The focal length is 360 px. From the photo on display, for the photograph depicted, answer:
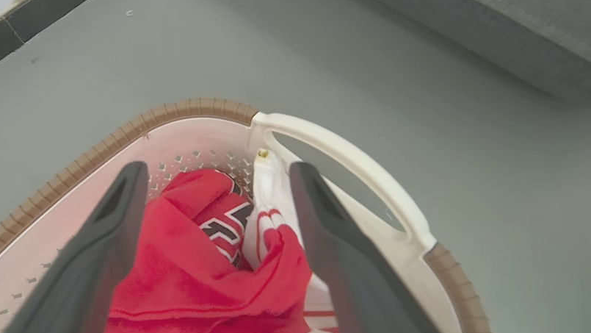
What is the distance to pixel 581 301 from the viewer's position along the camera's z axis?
0.358 meters

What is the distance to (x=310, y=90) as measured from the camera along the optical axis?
0.429m

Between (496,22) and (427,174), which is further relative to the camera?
(427,174)

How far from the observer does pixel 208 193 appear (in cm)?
20.7

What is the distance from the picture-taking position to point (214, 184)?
21.2cm

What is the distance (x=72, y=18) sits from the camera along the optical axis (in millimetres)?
440

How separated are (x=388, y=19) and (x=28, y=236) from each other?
0.457m

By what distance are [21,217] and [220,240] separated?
12.4 centimetres

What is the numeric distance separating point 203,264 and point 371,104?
0.307 metres

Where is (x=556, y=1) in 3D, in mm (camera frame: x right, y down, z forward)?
(181, -115, 268)

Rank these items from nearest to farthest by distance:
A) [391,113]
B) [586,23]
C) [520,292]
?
[586,23] → [520,292] → [391,113]

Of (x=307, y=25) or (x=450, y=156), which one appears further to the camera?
(x=307, y=25)

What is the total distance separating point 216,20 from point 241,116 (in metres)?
0.316

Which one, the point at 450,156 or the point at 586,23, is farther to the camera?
the point at 450,156

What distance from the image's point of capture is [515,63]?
1.136 ft

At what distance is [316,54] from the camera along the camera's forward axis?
1.482ft

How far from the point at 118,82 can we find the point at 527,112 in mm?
469

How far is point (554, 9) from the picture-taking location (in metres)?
0.273

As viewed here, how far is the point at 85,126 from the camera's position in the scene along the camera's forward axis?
38.3cm

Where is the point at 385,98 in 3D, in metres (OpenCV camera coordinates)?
(0.100, -0.077, 0.425)

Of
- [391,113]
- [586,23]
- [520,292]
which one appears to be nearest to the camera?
[586,23]

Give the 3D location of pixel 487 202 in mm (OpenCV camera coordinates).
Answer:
(178, 32, 381)

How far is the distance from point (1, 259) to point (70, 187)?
5.9 centimetres
